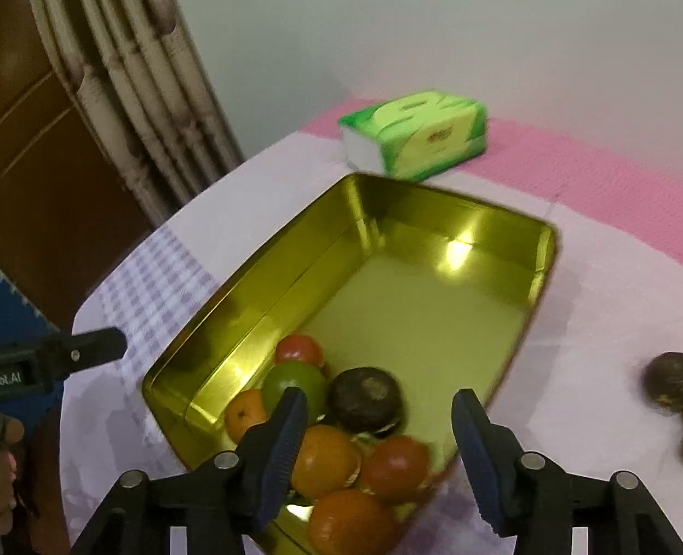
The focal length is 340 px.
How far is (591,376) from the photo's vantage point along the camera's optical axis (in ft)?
0.506

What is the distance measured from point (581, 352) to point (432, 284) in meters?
0.113

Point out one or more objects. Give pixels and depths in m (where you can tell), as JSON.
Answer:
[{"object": "small orange", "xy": [242, 419]}, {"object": "dark brown fruit", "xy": [367, 398], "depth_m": 0.162}, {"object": "green tissue pack", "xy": [415, 135], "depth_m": 0.290}, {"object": "red tomato", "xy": [396, 467], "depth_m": 0.134}, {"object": "green tomato", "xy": [292, 373], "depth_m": 0.164}, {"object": "gold tin", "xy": [434, 222], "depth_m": 0.255}]

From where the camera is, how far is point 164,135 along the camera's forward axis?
92.9 centimetres

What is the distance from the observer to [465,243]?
24.7cm

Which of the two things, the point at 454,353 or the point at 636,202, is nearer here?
the point at 454,353

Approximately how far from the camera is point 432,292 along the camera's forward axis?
0.226 m

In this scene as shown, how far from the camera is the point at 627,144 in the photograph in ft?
0.858

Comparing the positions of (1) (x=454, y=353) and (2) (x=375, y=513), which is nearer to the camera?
(2) (x=375, y=513)

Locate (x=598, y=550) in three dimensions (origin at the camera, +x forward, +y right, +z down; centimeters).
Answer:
(3.8, 5.5, 5.9)

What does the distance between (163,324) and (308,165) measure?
0.257 metres

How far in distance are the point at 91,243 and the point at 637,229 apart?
1.395 meters

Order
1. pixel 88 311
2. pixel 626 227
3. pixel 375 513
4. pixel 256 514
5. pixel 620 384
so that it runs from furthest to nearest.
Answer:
1. pixel 88 311
2. pixel 626 227
3. pixel 620 384
4. pixel 375 513
5. pixel 256 514

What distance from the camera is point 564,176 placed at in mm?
280

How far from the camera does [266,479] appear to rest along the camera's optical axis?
0.231 ft

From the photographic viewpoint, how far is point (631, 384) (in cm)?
13.9

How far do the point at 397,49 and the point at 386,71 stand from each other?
0.050m

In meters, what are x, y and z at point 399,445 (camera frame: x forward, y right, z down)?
(0.141, 0.026, 0.078)
